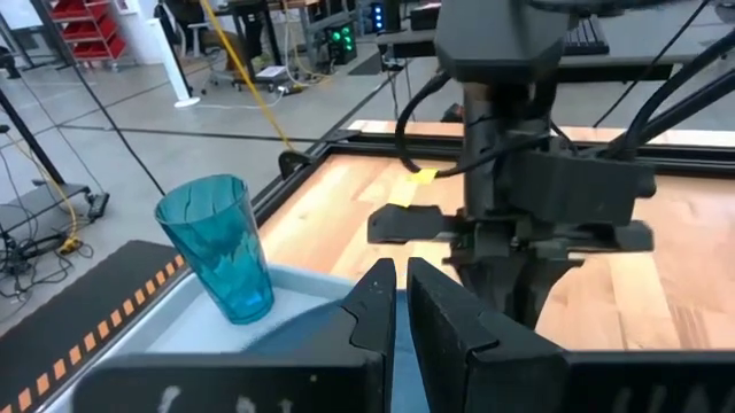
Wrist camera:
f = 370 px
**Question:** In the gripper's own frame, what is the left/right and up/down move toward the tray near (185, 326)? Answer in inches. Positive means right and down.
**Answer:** -9.2, 9.0

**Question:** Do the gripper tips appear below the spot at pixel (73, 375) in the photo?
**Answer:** no

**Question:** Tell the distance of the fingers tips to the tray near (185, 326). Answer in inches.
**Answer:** 16.8

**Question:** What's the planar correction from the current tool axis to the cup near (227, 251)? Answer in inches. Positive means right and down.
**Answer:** -6.1, 4.4

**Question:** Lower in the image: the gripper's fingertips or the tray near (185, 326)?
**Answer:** the tray near (185, 326)

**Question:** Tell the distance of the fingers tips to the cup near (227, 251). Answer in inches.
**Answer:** 12.1

